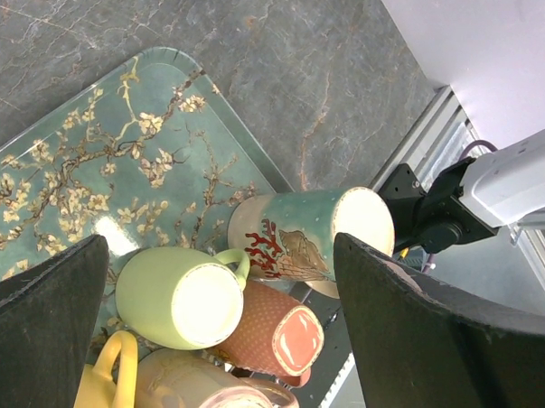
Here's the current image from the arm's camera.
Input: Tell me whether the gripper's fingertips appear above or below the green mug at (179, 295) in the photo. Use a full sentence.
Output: In the photo, the gripper's fingertips are above the green mug at (179, 295).
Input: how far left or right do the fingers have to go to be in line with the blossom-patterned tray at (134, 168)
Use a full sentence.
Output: Centering the tool tip on the blossom-patterned tray at (134, 168) calls for a sideways translation of 81 mm left.
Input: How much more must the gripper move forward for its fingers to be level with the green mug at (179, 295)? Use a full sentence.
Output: Ignoring sideways offset, the green mug at (179, 295) is ahead of the fingertips along the tool axis by 34 mm.
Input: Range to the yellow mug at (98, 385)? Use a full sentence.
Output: The distance from the camera to the yellow mug at (98, 385) is 280 mm.
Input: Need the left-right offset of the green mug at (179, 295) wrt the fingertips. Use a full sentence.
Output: The left-right offset of the green mug at (179, 295) with respect to the end effector is 28 mm left.
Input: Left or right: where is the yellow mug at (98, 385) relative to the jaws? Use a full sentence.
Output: The lateral correction needed for the yellow mug at (98, 385) is to the left.
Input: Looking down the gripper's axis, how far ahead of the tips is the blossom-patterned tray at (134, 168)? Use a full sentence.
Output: Projected onto the approach axis, the distance from the fingertips to the blossom-patterned tray at (134, 168) comes to 170 mm.
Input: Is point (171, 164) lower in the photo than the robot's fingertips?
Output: No.
